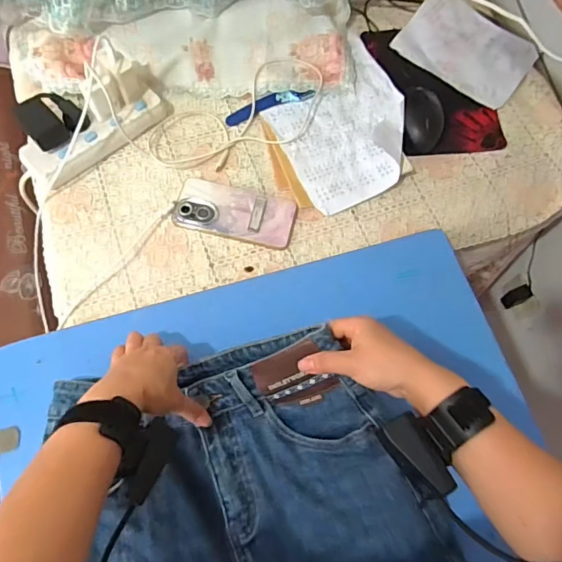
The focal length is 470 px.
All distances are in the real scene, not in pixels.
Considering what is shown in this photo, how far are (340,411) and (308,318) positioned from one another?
0.167m

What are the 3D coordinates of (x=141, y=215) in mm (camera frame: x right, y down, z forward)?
(-195, -92, 657)

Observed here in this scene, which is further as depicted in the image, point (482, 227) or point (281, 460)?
point (482, 227)

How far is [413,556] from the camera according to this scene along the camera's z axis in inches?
18.29

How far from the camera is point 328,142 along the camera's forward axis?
2.339 feet

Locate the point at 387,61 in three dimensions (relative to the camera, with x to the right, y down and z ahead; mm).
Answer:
(174, -359, 772)

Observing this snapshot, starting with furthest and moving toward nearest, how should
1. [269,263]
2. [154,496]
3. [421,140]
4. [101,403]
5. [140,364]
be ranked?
[421,140] > [269,263] > [154,496] > [140,364] > [101,403]

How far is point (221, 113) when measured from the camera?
73.1 centimetres

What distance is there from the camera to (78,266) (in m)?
0.622

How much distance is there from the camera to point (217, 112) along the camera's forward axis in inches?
28.77

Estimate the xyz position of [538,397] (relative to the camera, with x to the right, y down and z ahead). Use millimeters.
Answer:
(527, 239, 962)

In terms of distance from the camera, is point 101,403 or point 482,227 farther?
point 482,227

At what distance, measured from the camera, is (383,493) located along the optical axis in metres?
0.470

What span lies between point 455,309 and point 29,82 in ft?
2.328

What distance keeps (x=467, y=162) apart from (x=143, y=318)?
531mm

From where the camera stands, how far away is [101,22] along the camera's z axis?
713mm

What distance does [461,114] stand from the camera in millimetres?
748

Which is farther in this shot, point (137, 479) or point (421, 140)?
point (421, 140)

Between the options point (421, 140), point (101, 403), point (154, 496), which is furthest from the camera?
point (421, 140)

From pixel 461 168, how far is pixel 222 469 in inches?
21.65

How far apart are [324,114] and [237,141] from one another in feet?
0.471

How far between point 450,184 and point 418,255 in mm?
144

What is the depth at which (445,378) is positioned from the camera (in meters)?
0.408
